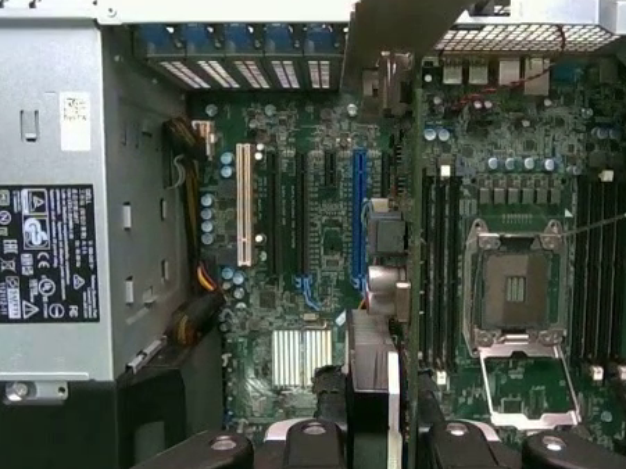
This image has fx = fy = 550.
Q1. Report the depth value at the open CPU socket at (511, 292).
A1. ~0.395m

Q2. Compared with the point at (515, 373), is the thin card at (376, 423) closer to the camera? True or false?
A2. True

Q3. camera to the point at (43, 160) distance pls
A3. ~0.252m

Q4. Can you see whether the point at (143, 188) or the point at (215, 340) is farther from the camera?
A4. The point at (215, 340)

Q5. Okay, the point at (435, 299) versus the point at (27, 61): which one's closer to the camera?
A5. The point at (27, 61)

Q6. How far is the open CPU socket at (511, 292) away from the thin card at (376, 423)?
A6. ~0.305m

